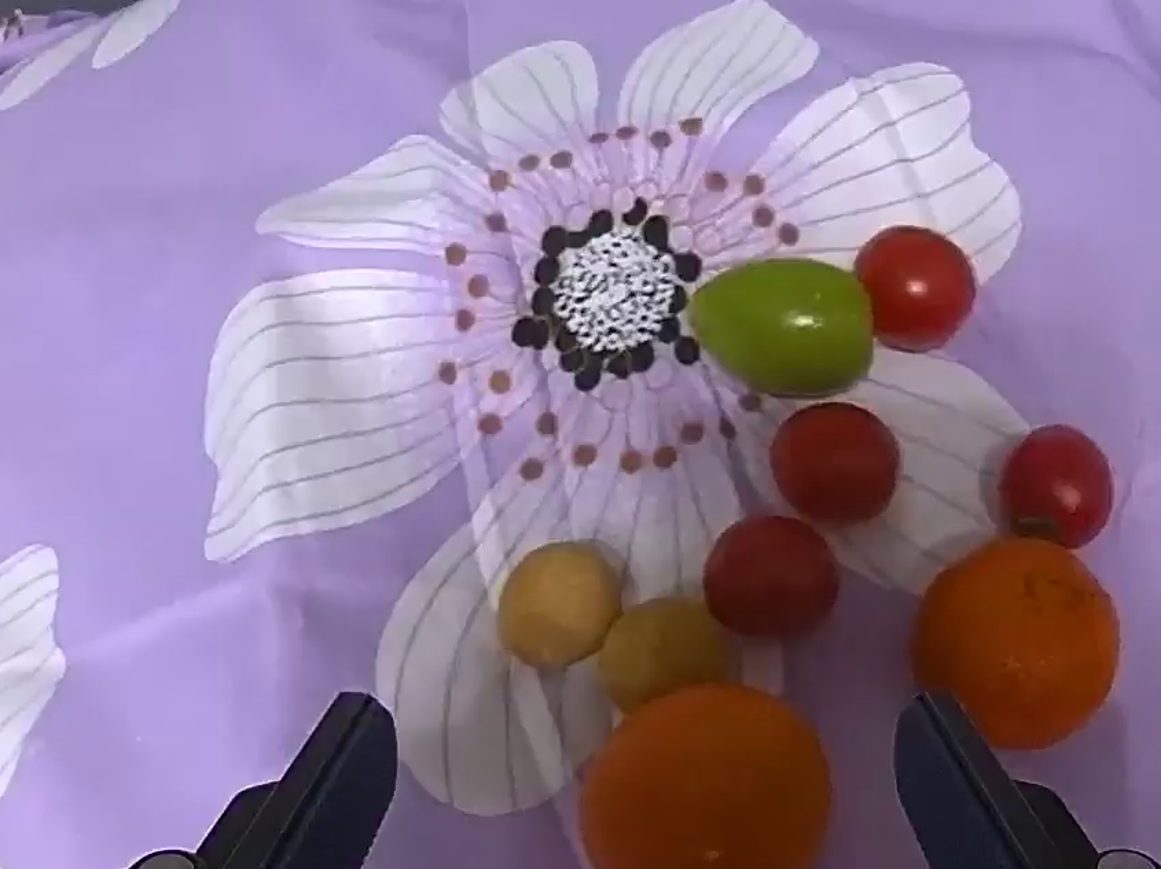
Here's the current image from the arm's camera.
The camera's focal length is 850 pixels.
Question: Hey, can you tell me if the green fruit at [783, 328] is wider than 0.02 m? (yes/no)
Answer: yes

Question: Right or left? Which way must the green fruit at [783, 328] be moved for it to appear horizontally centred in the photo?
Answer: left

